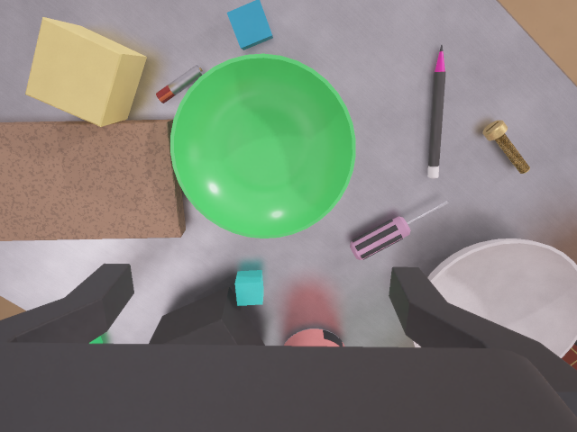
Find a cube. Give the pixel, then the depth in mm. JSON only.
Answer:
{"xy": [249, 287], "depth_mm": 387}

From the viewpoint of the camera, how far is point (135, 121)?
13.63 inches

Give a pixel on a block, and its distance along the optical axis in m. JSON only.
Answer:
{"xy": [250, 24], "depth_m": 0.305}

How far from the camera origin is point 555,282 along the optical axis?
0.390 m

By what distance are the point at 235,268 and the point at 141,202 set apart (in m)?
0.114

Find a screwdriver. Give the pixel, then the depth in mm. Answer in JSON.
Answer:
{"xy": [384, 236], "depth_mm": 375}

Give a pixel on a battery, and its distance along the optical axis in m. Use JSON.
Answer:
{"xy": [179, 84], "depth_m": 0.335}

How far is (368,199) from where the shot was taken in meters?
0.384

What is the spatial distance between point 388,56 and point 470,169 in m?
0.133

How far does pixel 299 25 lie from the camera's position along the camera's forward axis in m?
0.330

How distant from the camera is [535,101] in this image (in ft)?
1.162

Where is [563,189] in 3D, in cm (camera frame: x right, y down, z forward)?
(26.9, -2.6, 38.3)

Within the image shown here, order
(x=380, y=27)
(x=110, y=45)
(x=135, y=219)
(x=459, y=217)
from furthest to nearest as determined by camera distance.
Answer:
(x=459, y=217) → (x=135, y=219) → (x=380, y=27) → (x=110, y=45)

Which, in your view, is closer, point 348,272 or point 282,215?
point 282,215

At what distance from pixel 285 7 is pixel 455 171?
0.214 m

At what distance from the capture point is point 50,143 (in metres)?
0.339

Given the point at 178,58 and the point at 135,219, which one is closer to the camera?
the point at 178,58

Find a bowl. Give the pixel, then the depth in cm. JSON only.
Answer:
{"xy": [262, 146], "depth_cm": 36.1}

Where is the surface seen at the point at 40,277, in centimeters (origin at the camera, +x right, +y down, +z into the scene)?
(-25.8, 6.4, 40.8)

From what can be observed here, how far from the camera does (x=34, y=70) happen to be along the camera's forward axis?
0.939 feet

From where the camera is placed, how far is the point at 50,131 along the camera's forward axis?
0.336 m

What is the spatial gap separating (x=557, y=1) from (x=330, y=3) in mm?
994

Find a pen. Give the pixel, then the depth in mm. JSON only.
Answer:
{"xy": [436, 116], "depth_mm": 348}
